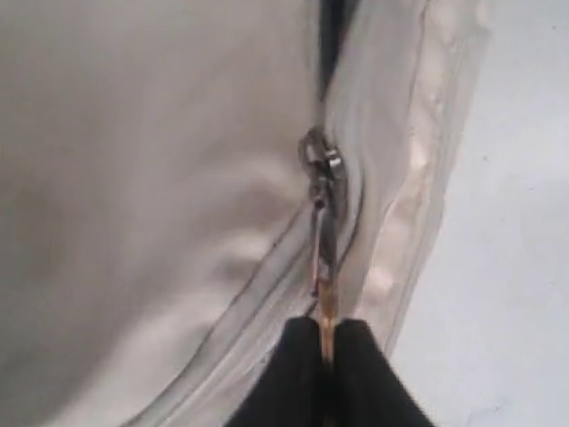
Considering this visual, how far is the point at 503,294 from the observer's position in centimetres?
37.2

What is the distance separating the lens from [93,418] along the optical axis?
0.24 meters

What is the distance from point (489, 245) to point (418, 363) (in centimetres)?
8.8

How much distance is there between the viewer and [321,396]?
0.327 ft

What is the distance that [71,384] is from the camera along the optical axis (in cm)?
24.1

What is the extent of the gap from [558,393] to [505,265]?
2.91 inches

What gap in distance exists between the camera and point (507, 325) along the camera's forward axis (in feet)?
1.20

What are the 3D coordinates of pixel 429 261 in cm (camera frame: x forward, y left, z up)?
(35.6, -7.8, -2.6)

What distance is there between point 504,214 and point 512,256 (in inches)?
1.02

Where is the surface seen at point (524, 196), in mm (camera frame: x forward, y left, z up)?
(404, -147, 10)

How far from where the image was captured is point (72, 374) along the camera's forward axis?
0.793 feet

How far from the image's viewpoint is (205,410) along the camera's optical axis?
25.4 centimetres

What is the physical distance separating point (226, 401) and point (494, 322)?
173 millimetres

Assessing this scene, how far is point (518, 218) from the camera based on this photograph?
0.40 m

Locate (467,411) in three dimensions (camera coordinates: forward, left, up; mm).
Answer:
(338, -92, -99)

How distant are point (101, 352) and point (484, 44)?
0.31 meters

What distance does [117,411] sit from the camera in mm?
243
